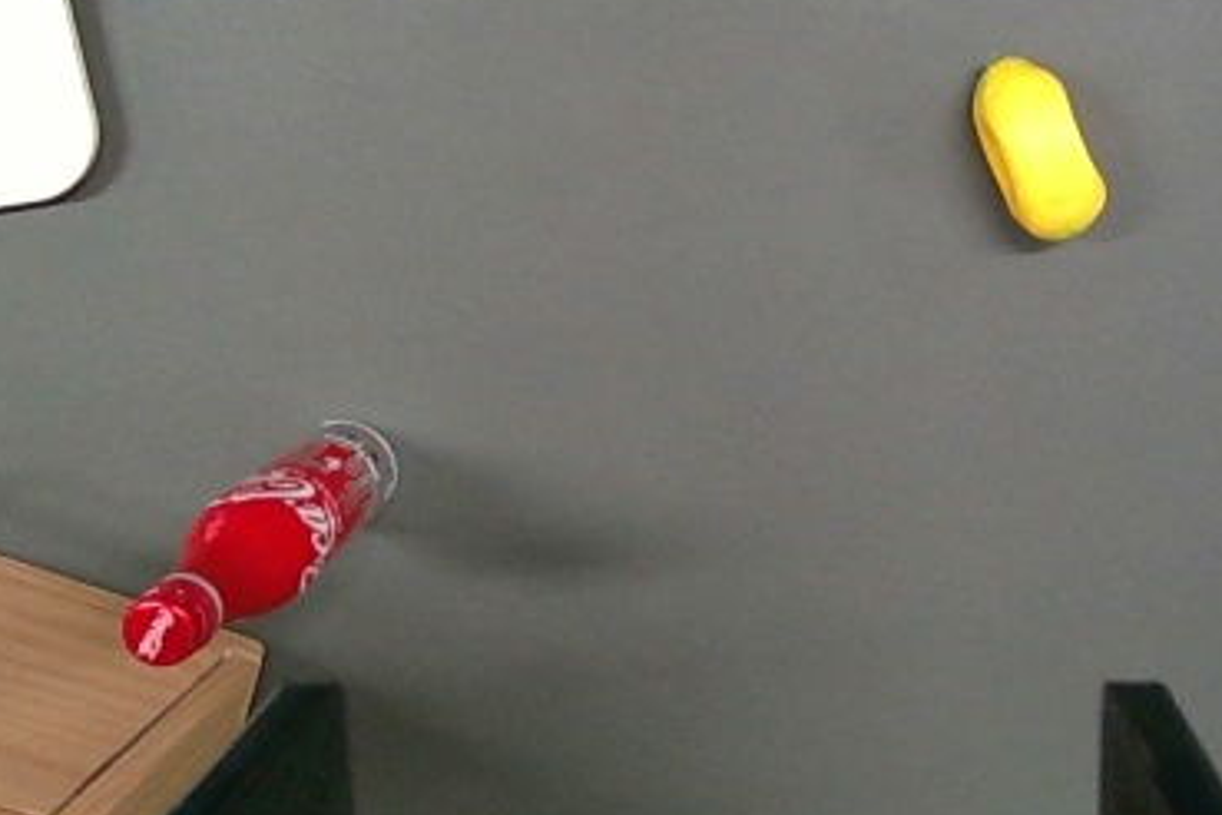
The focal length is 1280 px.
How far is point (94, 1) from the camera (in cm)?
60.1
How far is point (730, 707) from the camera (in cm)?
65.8
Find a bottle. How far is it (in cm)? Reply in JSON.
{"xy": [279, 525], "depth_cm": 52.9}
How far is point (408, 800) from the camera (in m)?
0.666
